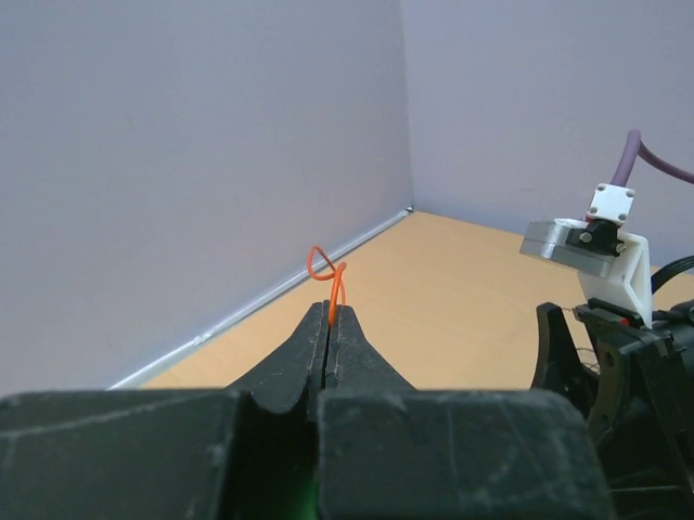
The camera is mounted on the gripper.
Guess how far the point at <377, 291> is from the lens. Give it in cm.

69.4 centimeters.

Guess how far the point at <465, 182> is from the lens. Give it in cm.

85.0 centimeters.

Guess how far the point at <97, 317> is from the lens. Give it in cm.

54.8 centimeters.

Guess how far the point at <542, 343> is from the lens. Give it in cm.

28.2 centimeters.

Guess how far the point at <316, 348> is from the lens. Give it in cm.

10.1 centimeters.

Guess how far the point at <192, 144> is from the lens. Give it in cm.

57.2 centimeters.

